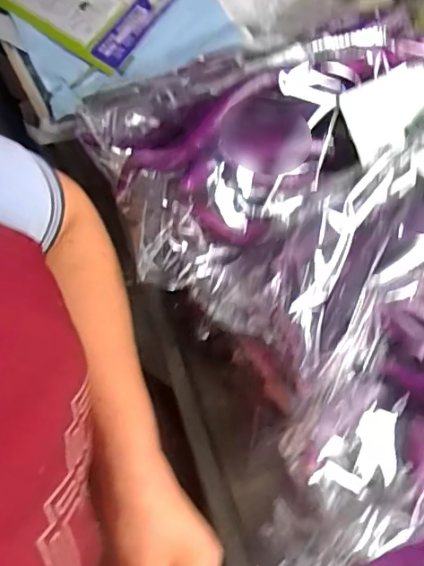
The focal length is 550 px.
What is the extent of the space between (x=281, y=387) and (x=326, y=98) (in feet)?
0.73

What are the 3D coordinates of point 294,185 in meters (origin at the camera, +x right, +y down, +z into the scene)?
(0.067, -0.079, 0.442)

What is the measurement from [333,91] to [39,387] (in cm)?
30.4

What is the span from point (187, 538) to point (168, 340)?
26.1 centimetres

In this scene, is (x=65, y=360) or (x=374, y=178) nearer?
(x=65, y=360)

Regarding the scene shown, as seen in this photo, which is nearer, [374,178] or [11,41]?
[374,178]

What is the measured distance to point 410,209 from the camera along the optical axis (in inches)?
14.46

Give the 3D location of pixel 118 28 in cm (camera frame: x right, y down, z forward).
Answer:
(-14.8, -40.5, 86.3)

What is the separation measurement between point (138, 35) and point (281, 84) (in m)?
0.53

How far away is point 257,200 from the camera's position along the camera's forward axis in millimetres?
439

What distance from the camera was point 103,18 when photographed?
872 millimetres

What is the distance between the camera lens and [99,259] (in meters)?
0.42

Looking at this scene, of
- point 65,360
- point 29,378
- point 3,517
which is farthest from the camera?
point 65,360

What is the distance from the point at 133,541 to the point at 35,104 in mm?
664

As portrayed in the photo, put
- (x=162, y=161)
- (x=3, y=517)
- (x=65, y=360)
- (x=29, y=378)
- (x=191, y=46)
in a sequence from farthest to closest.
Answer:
(x=191, y=46), (x=162, y=161), (x=65, y=360), (x=29, y=378), (x=3, y=517)

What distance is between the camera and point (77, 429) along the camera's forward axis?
0.31 meters

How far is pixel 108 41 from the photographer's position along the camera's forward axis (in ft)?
2.83

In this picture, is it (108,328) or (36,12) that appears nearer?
(108,328)

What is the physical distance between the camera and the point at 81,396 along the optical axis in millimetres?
318

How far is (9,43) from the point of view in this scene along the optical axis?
2.790 feet

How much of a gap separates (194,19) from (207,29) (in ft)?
0.12

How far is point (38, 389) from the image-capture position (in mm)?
287

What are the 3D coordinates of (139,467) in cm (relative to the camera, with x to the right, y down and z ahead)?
(-4.6, 11.8, 35.2)
